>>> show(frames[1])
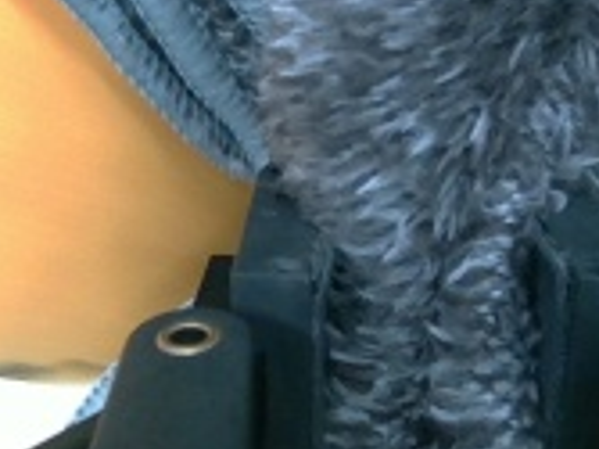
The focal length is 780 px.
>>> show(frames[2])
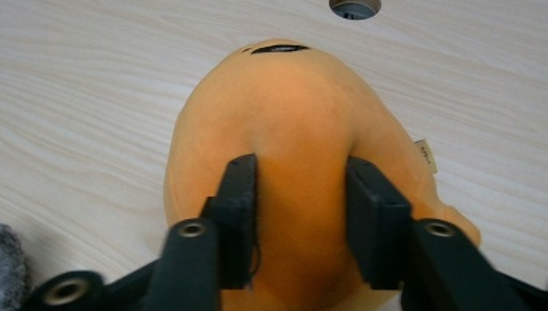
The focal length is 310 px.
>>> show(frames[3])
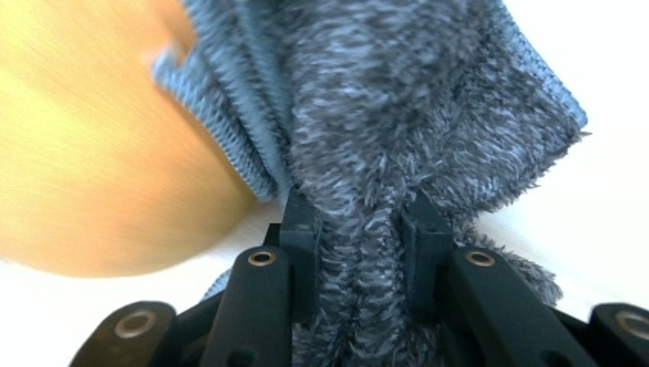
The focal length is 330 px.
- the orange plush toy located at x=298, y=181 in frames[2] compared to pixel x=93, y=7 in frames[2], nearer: The orange plush toy located at x=298, y=181 in frames[2]
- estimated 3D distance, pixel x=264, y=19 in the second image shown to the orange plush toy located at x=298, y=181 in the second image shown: 24.7 cm
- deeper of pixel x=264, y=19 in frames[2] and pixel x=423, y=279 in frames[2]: Pixel x=264, y=19 in frames[2]
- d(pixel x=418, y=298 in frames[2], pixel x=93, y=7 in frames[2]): 38.3 cm
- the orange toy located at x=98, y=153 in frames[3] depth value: 8.7 cm
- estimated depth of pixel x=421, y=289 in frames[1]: 8.4 cm
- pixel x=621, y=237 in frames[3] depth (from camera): 14.9 cm
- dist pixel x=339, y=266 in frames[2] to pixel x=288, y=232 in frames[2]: 2.0 cm
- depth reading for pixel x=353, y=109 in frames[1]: 7.7 cm
